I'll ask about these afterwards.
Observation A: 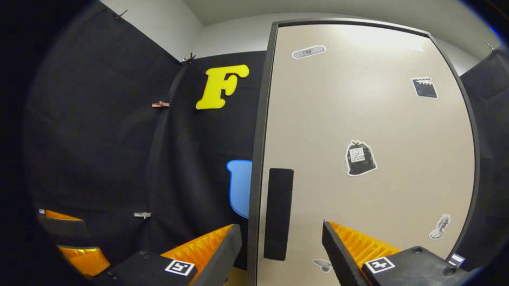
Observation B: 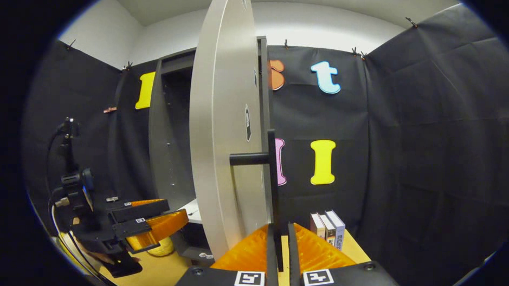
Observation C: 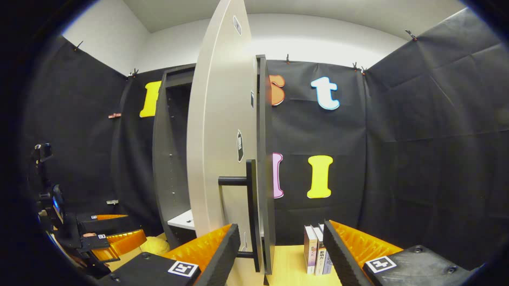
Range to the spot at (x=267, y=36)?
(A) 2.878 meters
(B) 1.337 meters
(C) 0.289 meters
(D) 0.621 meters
B

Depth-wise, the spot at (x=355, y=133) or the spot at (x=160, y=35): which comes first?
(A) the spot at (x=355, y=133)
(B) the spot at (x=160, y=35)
A

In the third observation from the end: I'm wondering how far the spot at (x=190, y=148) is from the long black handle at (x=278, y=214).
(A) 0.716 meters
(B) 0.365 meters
A

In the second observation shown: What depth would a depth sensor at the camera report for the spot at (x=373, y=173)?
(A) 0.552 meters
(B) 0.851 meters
B

